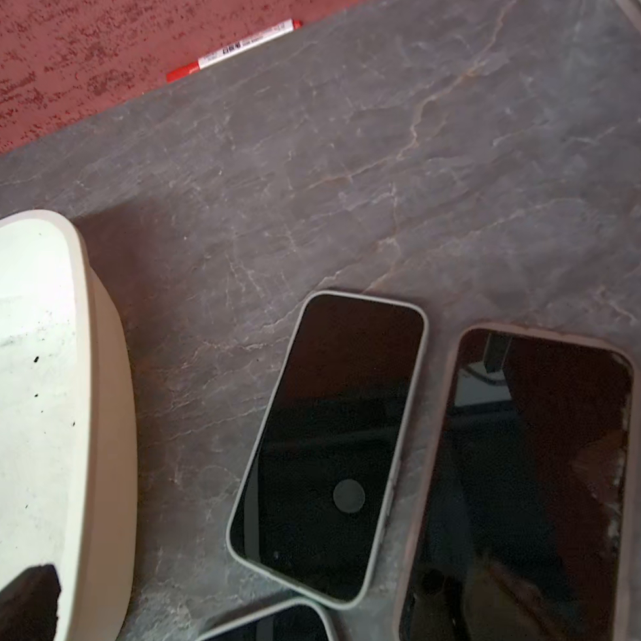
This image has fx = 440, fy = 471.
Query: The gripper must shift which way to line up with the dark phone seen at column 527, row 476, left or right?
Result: Going by the photo, right.
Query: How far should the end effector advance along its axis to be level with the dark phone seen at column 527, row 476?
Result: 0.095 m forward.
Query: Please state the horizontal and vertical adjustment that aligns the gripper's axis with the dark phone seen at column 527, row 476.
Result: It's 0.124 m right and 0.054 m down.
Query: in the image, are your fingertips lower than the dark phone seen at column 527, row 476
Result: Yes.
